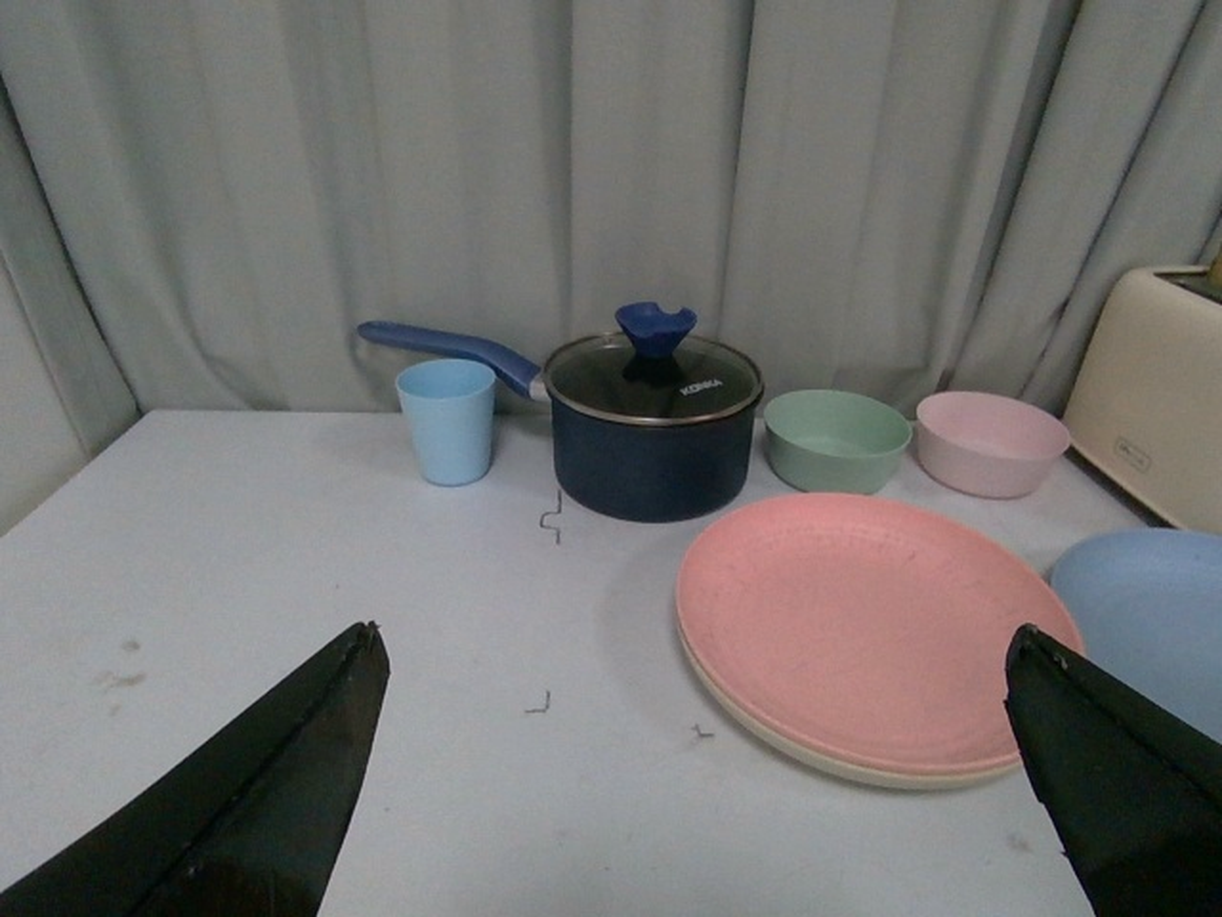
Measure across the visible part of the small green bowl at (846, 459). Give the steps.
Physical size: about 11.3 cm
Opposite edges: (766, 437), (906, 445)
Size in pixels = sqrt((906 - 766)^2 + (445 - 437)^2) = 140 px
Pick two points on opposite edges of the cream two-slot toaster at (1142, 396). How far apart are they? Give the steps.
Physical size: about 18.7 cm
Opposite edges: (1142, 270), (1142, 503)
Size in pixels = 503 - 270 = 233 px
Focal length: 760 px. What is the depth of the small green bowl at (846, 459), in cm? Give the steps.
Distance = focal length * physical size / size in pixels = 760 * 11.3 / 140 = 61.3 cm
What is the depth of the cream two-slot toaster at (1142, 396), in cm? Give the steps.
Distance = focal length * physical size / size in pixels = 760 * 18.7 / 233 = 61.0 cm
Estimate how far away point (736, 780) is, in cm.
38.0
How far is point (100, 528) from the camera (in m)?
0.561
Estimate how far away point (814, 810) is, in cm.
36.6
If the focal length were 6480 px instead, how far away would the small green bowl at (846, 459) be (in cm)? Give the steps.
Distance = focal length * physical size / size in pixels = 6480 * 11.3 / 140 = 523.0 cm
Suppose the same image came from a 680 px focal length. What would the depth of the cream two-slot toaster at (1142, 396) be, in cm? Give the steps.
Distance = focal length * physical size / size in pixels = 680 * 18.7 / 233 = 54.6 cm
